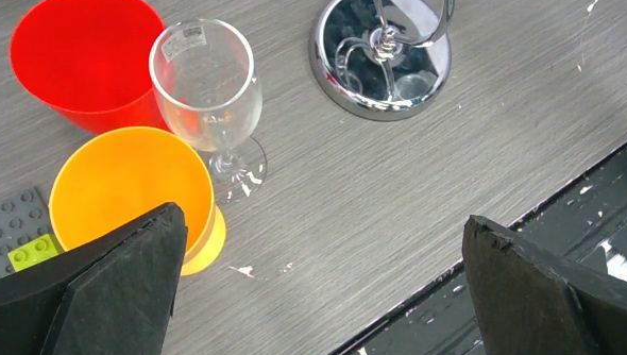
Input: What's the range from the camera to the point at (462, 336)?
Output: 42 centimetres
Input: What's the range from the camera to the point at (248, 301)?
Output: 41 centimetres
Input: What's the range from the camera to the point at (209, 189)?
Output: 26 centimetres
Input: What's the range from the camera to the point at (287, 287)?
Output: 41 centimetres
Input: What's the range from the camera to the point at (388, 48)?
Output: 45 centimetres
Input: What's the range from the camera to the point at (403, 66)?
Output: 45 centimetres
